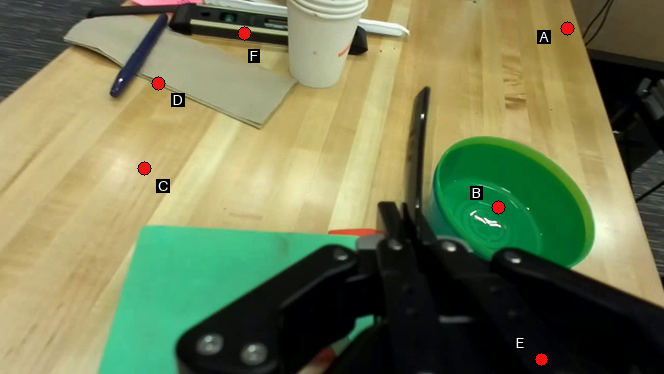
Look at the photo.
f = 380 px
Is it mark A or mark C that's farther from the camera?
Mark A

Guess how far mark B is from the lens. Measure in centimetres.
33.8 centimeters

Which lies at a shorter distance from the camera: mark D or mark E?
Mark E

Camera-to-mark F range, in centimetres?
44.7 centimeters

